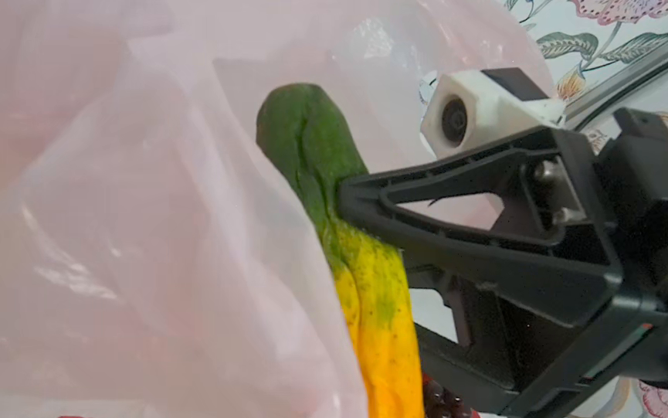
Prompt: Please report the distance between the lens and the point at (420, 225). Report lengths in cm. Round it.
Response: I'd estimate 15 cm.

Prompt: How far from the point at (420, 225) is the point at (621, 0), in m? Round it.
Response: The distance is about 0.73 m.

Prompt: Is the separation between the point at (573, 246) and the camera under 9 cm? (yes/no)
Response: no

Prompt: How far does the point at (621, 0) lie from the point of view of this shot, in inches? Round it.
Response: 29 in, roughly.

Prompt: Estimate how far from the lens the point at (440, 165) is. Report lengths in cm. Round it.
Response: Estimated at 17 cm.

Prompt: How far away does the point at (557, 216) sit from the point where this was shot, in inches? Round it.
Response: The point at (557, 216) sits about 6 in away.

